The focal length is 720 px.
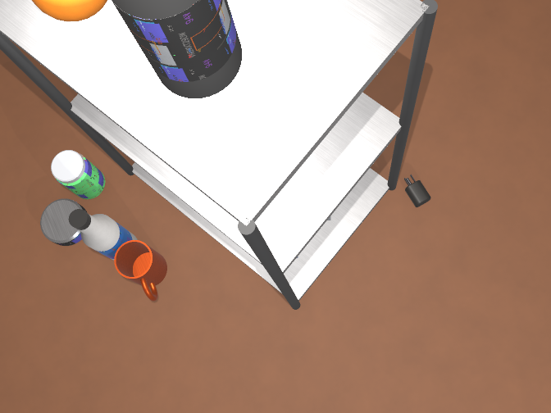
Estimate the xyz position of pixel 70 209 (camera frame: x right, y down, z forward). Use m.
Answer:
(-0.378, 0.005, 1.325)

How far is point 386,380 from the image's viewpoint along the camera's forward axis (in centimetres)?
122.8

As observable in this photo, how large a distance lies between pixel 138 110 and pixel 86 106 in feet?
1.253

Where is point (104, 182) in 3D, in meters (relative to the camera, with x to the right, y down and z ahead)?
(-0.324, -0.046, 1.358)

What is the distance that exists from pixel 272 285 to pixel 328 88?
0.641m

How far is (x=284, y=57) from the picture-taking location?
70.0 cm

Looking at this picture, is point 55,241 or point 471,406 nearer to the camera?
point 471,406

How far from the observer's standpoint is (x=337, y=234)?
128.4 cm

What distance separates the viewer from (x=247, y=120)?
687 mm

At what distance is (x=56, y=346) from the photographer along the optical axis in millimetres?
1299

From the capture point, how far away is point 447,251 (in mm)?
1272

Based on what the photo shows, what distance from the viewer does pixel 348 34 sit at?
69.9 cm

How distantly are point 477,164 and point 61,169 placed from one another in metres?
0.743

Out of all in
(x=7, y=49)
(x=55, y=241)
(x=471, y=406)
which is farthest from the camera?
(x=55, y=241)

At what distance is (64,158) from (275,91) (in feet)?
2.228

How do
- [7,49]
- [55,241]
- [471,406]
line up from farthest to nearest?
[55,241] → [471,406] → [7,49]

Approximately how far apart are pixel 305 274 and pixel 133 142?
0.412m

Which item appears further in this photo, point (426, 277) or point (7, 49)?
point (426, 277)

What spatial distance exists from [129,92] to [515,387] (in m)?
0.846

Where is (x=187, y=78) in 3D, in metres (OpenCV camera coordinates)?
(-0.080, -0.117, 0.652)

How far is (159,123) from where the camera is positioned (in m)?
0.696

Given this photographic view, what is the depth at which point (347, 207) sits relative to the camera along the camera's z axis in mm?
1295

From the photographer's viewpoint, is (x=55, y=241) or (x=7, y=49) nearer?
(x=7, y=49)
